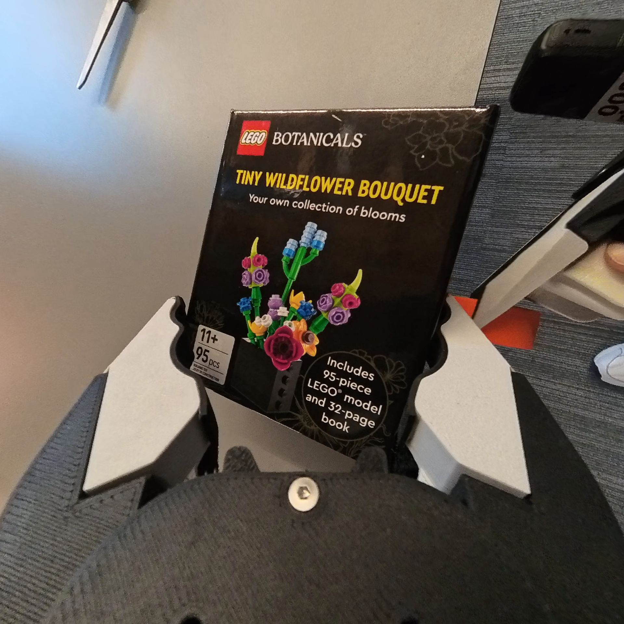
What's the distance to the surface at (109, 308) from the camera position in mm? 245
Tell me the distance from the camera to the surface at (475, 223). Answer in mm. 786
Out of the surface at (306, 220) and the surface at (110, 410), which is closer in? surface at (110, 410)
